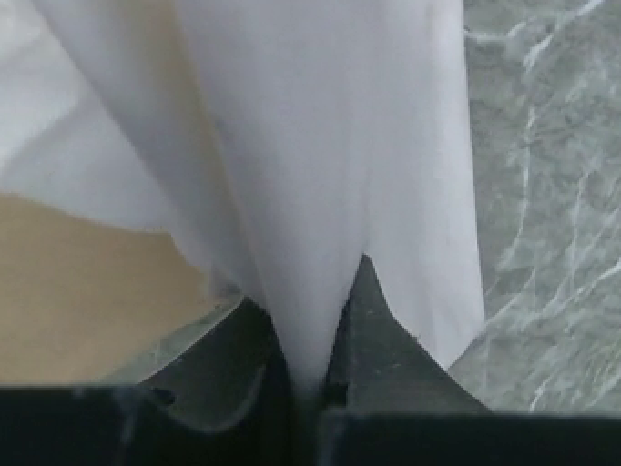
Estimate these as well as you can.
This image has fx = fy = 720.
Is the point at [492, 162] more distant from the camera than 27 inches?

No

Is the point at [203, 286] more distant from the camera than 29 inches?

No

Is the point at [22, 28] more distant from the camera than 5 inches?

Yes

